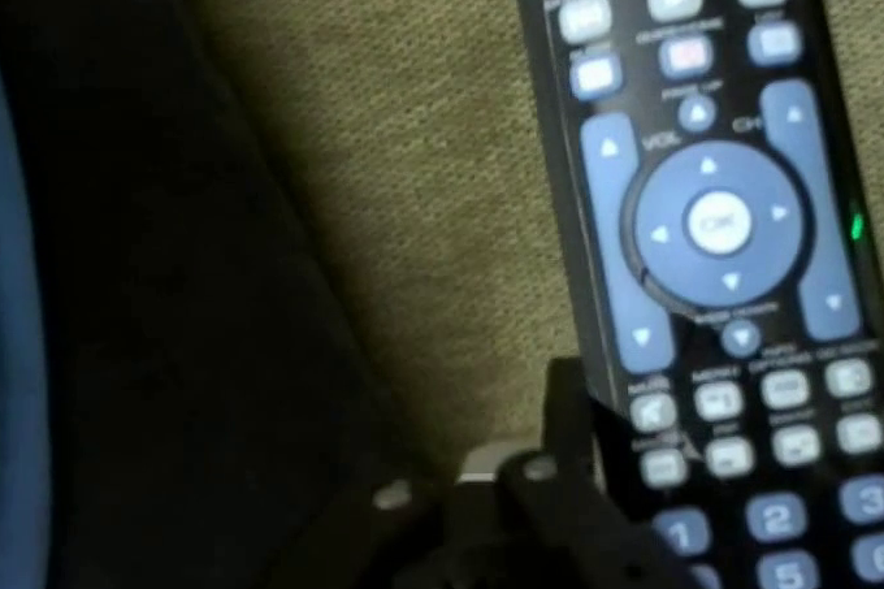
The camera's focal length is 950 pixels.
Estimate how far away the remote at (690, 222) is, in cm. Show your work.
Real span ≈ 5.0 cm
Opposite edges: (563, 250), (860, 187)
Apparent span = √((860 − 563)² + (250 − 187)²) = 304 px
Distance = focal length × real span ÷ apparent span = 950 × 5.0 ÷ 304 = 15.6 cm
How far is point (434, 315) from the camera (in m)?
0.302
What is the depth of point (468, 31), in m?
0.291
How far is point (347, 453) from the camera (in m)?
0.252
